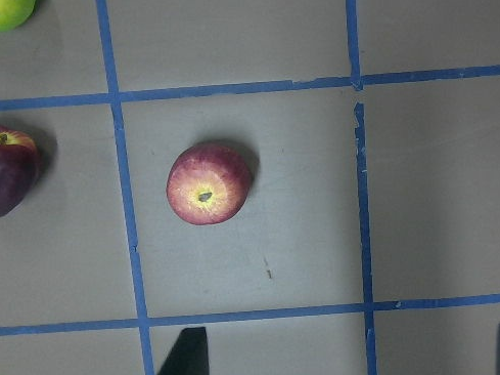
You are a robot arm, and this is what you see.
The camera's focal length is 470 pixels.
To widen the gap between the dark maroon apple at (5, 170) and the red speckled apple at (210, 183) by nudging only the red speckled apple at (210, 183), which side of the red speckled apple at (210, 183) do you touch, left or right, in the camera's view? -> Left
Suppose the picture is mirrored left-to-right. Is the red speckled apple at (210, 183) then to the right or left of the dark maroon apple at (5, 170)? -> Left
